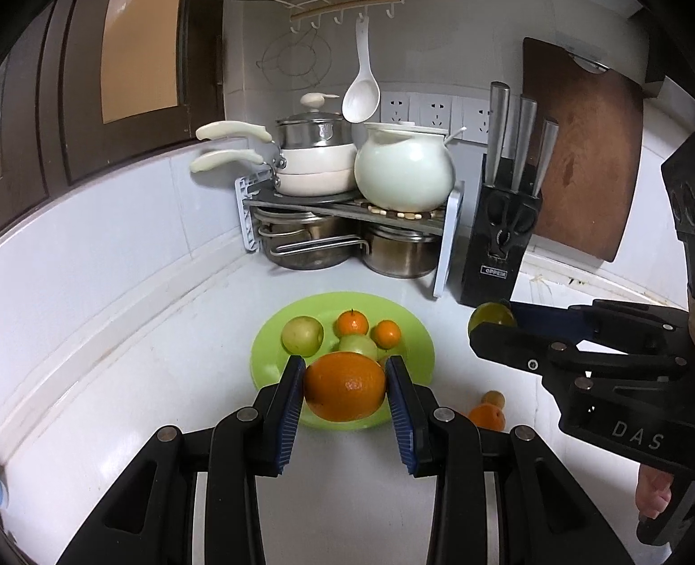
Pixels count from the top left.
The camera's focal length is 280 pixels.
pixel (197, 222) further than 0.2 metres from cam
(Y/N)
Y
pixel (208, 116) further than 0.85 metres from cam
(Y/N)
N
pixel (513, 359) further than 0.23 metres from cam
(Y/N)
N
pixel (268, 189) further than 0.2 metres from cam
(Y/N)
Y
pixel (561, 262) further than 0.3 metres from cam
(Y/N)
Y
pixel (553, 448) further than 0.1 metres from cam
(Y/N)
Y
